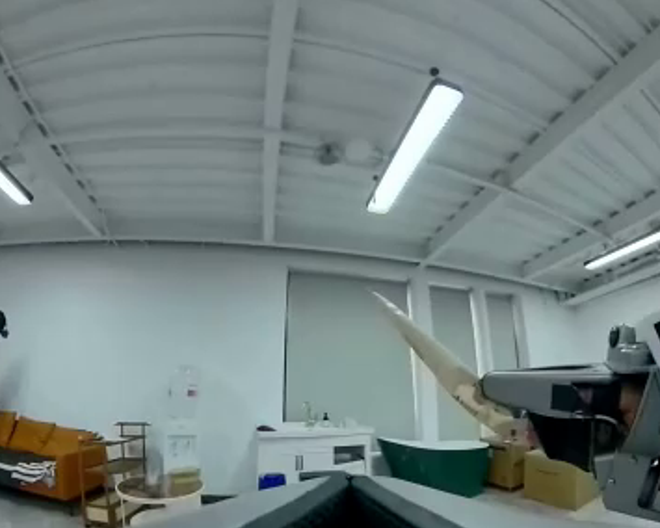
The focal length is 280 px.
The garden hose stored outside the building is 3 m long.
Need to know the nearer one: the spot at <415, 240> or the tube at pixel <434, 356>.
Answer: tube at pixel <434, 356>
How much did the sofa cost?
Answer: I can't tell the sofa's price from a photo.
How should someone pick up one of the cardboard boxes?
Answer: Support it from underneath with both hands.
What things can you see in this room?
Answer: An orange sofa, a water dispenser, a round table, a shelf, a white sink cabinet, a green bathtub, cardboard boxes, ceiling lights and part of a robot.
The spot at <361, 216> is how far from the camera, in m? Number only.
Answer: 3.12
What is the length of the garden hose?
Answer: It is 3 m long.
